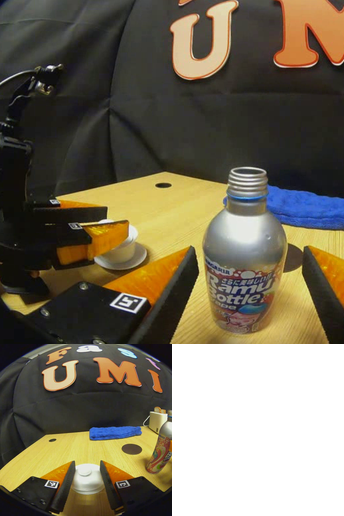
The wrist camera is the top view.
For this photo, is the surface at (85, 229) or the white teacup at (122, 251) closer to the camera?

That's the surface at (85, 229).

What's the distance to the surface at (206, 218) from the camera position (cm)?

The surface at (206, 218) sits about 42.6 cm away.

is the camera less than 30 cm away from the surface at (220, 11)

No

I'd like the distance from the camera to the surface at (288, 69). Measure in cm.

Its depth is about 38.6 cm.

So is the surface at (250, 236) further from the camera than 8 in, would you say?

No

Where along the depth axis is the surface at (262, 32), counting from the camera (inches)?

It's roughly 15.7 in from the lens.

